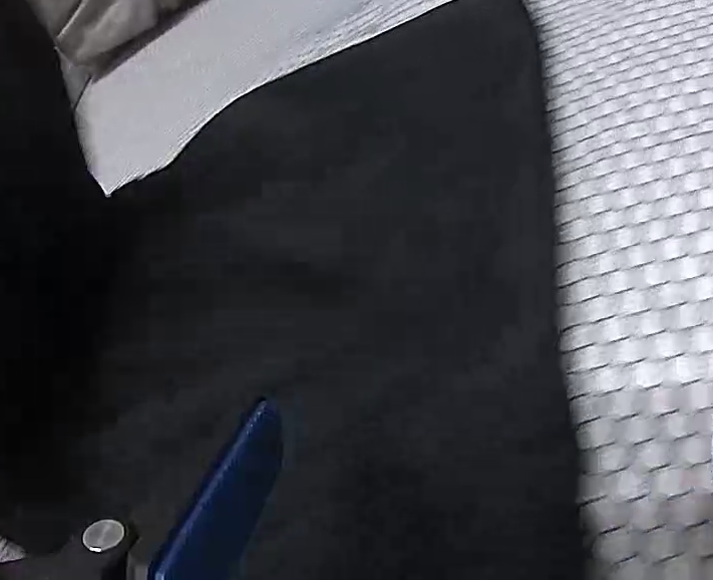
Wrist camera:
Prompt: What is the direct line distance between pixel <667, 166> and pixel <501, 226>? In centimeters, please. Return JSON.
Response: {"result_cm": 5.7}

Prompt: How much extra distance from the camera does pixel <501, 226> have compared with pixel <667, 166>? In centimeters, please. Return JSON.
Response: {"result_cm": 2.9}

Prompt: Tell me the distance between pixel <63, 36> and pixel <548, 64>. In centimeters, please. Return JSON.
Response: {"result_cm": 75.6}

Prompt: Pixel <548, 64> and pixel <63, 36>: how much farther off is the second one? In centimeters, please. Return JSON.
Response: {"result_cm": 50.9}

